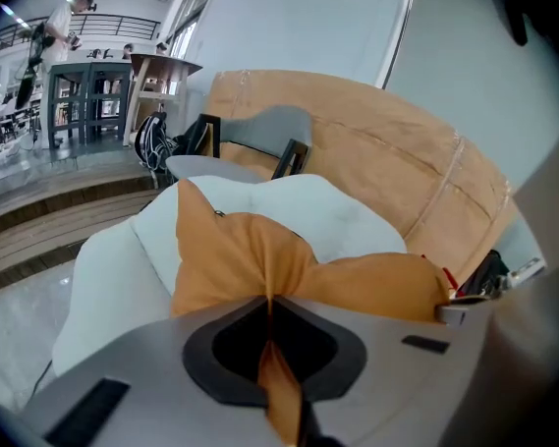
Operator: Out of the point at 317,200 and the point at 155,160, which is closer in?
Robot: the point at 317,200
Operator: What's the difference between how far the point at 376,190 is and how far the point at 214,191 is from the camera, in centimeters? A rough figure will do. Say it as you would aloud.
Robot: thirty-three centimetres
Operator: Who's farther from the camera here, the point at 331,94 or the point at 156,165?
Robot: the point at 156,165
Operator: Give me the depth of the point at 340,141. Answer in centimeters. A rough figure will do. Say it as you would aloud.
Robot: sixty centimetres
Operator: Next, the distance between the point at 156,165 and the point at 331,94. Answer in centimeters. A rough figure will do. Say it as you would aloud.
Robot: one hundred six centimetres
